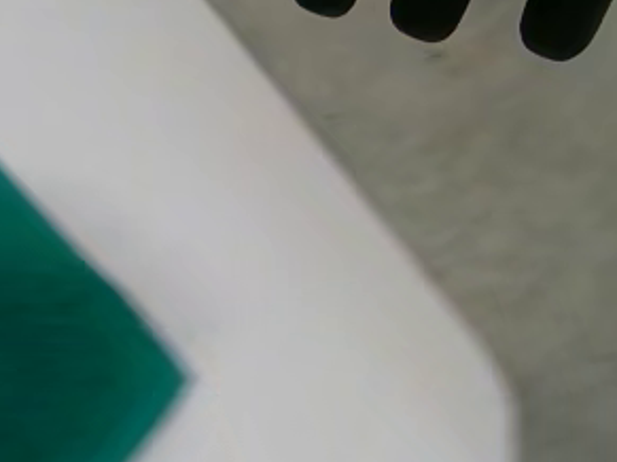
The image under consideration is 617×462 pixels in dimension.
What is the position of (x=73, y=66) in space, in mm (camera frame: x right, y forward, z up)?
(-111, 384, 78)

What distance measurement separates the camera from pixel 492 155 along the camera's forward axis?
24.59 inches

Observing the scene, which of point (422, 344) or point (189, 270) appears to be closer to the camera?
point (189, 270)

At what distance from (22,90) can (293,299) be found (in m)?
0.173

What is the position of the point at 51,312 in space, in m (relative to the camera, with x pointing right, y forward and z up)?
(-0.084, 0.268, -0.027)

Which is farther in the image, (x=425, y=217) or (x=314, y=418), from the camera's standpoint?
(x=425, y=217)

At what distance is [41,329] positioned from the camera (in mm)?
259

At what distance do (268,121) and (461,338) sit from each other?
0.716 feet

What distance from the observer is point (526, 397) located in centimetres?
67.5

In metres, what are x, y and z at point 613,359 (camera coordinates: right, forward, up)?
(0.225, 0.650, -0.095)

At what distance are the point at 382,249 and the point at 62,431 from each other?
394mm

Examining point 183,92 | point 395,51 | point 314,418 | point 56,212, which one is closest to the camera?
point 56,212

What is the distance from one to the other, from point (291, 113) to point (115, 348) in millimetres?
374

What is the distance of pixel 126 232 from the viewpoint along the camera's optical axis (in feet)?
1.106

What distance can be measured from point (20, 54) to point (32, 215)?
0.096 metres

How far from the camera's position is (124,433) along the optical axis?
0.265 metres

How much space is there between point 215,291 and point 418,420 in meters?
0.164

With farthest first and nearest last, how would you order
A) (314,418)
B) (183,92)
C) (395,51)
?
1. (395,51)
2. (183,92)
3. (314,418)

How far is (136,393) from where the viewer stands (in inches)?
11.11

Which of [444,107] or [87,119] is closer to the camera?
[87,119]

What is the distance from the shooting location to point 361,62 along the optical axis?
62.4 centimetres

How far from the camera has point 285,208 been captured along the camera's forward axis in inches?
19.58

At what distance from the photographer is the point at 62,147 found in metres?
0.336
